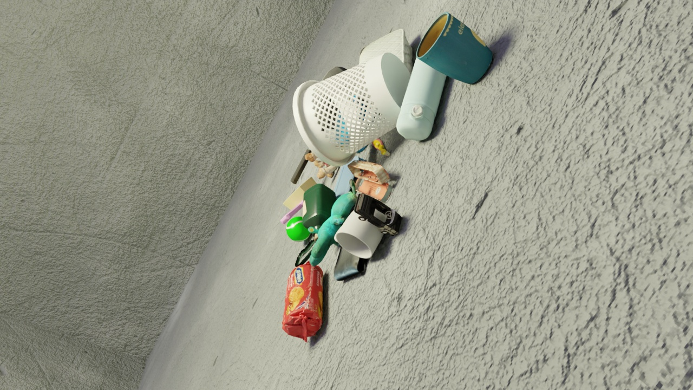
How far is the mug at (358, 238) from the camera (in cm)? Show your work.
Opposite edges: (341, 225), (376, 249)
True size parallel to the image plane ≈ 7.5 cm
Apparent size = sqrt((376 - 341)^2 + (249 - 225)^2) = 42 px
Focal length ≈ 500 px
Depth = focal length * true size / apparent size = 500 * 7.5 / 42 = 89.3 cm
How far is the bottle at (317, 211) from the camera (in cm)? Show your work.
Opposite edges: (325, 185), (309, 230)
True size parallel to the image plane ≈ 10.5 cm
Apparent size = sqrt((325 - 309)^2 + (230 - 185)^2) = 48 px
Depth = focal length * true size / apparent size = 500 * 10.5 / 48 = 109.4 cm
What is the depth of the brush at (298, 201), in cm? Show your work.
Opposite edges: (316, 182), (280, 220)
True size parallel to the image plane ≈ 13.6 cm
Apparent size = sqrt((316 - 280)^2 + (220 - 182)^2) = 52 px
Depth = focal length * true size / apparent size = 500 * 13.6 / 52 = 130.8 cm
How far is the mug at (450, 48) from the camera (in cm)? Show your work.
Opposite edges: (427, 31), (487, 71)
True size parallel to the image plane ≈ 12.0 cm
Apparent size = sqrt((487 - 427)^2 + (71 - 31)^2) = 72 px
Depth = focal length * true size / apparent size = 500 * 12.0 / 72 = 83.3 cm
